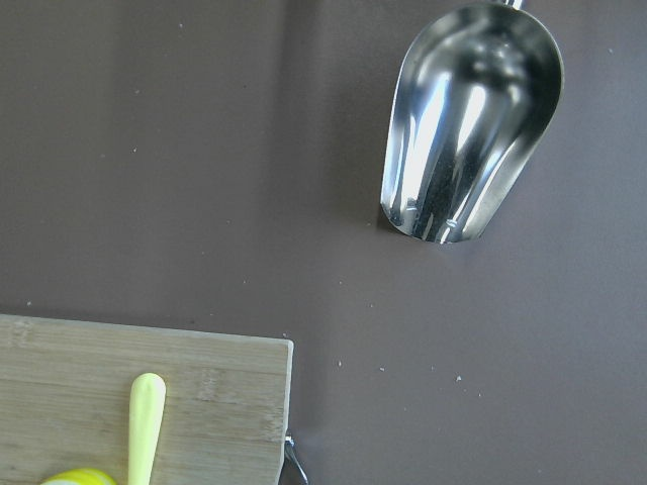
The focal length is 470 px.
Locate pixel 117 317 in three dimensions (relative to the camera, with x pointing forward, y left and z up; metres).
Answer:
(0.333, 0.147, -0.055)

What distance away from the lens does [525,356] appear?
0.314 meters

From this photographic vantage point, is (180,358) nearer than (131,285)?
Yes

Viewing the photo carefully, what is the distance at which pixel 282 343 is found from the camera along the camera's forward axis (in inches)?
12.29

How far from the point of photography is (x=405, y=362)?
1.048 feet

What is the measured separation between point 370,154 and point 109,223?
0.193m

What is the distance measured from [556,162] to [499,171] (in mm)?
56

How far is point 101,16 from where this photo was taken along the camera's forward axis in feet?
1.120

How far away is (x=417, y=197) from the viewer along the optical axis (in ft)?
1.002

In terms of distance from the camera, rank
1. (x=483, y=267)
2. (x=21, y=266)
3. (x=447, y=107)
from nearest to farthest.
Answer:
(x=447, y=107)
(x=483, y=267)
(x=21, y=266)

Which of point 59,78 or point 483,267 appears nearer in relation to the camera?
point 483,267

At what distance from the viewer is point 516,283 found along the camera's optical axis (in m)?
0.316

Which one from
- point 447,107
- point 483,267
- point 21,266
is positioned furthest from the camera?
point 21,266

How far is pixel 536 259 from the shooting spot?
316mm

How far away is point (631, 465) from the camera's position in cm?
30.8

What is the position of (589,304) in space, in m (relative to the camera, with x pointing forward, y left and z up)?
(0.313, -0.178, -0.043)

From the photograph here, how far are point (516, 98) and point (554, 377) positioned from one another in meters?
0.185

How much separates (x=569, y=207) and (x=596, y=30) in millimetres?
123

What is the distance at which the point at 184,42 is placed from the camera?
13.26 inches

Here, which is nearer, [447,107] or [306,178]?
[447,107]

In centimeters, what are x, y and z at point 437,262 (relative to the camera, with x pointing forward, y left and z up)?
(32.0, -7.7, -1.5)

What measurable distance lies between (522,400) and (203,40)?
0.334 meters

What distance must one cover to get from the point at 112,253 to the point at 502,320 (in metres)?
0.277
